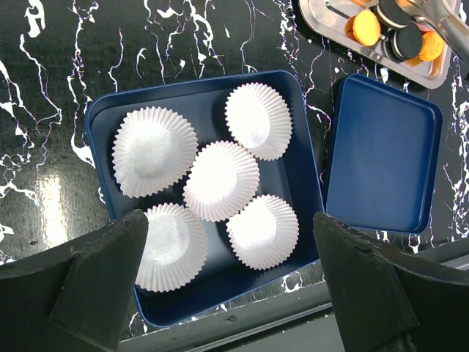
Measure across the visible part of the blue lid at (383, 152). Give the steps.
Real span ≈ 18.8 cm
Edge pixels: (373, 228), (392, 87)
Apparent span = √((392 − 373)² + (228 − 87)²) = 142 px
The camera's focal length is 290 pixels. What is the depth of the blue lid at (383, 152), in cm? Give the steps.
Distance = focal length × real span / apparent span = 290 × 18.8 / 142 = 38.4 cm
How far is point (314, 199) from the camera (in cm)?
28.3
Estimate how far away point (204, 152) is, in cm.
25.6
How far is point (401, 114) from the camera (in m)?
0.390
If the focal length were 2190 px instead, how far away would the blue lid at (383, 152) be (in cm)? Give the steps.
Distance = focal length × real span / apparent span = 2190 × 18.8 / 142 = 289.9 cm
